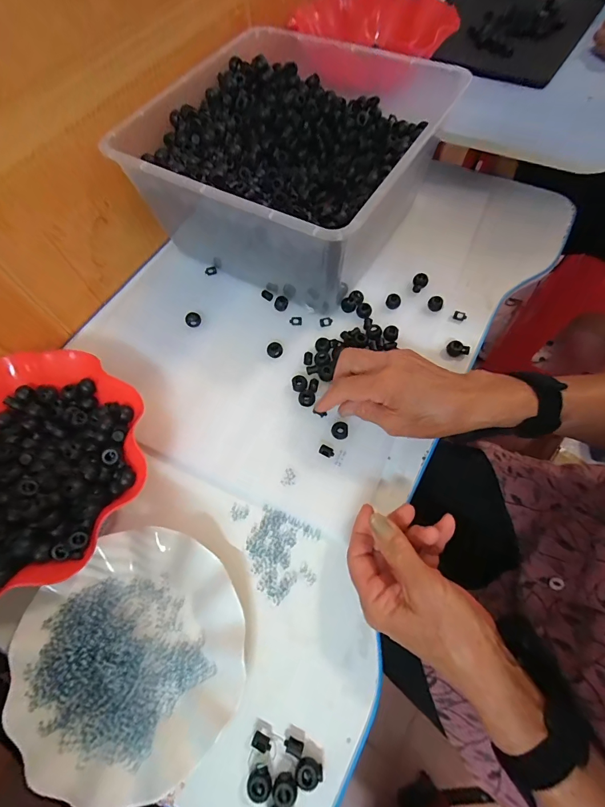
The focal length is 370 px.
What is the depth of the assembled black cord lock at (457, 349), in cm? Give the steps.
Endpoints: (445, 348), (470, 348)
True span: about 2.8 cm
Apparent span = 470 - 445 = 25 px
Depth = focal length * true span / apparent span = 370 * 2.8 / 25 = 41.4 cm
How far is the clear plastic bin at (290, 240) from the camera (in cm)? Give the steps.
Endpoints: (113, 129), (380, 253)
True span: about 37.0 cm
Apparent span = sqrt((380 - 113)^2 + (253 - 129)^2) = 294 px
Depth = focal length * true span / apparent span = 370 * 37.0 / 294 = 46.6 cm
